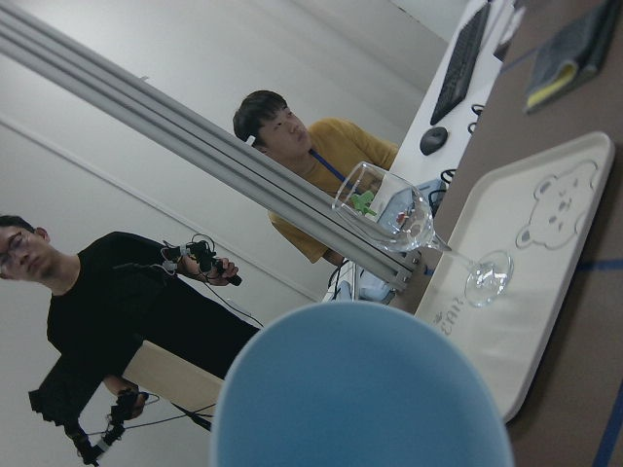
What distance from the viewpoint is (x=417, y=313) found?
0.591 m

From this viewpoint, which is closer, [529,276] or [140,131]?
[529,276]

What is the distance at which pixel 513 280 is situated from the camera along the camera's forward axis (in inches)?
18.63

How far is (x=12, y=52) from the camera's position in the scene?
58.0 centimetres

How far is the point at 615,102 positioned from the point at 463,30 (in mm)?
1058

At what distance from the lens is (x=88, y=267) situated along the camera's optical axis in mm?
1512

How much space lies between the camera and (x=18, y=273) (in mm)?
1396

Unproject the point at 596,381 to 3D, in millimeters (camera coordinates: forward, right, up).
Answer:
(332, 210, -108)

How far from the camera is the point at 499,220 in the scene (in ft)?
1.818

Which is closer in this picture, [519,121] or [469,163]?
[519,121]

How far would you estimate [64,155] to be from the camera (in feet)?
7.339

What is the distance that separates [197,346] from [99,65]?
107.1 cm

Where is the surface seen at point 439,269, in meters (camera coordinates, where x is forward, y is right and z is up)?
(0.603, 0.170, -0.044)

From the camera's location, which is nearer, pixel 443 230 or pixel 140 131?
pixel 140 131

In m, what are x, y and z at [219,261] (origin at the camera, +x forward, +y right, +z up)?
(1.368, -0.279, -0.076)

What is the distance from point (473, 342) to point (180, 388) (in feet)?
2.912

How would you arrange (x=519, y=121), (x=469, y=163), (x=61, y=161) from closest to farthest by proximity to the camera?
(x=519, y=121) < (x=469, y=163) < (x=61, y=161)

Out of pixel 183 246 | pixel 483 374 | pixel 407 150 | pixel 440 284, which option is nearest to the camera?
pixel 483 374

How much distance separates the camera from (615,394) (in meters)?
0.315

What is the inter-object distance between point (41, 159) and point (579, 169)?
2.393m

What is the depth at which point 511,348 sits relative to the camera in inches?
16.67

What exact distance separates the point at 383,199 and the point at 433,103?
1030 mm

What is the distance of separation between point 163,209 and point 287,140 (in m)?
1.134
